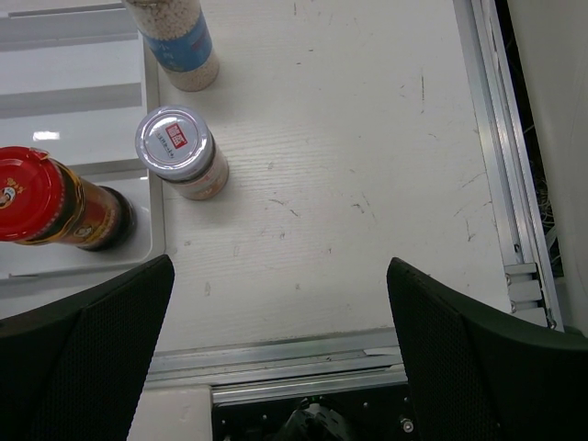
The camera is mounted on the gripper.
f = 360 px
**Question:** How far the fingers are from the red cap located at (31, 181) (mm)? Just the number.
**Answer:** 196

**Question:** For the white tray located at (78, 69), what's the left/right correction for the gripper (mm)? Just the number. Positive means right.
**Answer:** -234

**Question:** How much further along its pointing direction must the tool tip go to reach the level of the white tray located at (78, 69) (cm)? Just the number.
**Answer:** 29.9

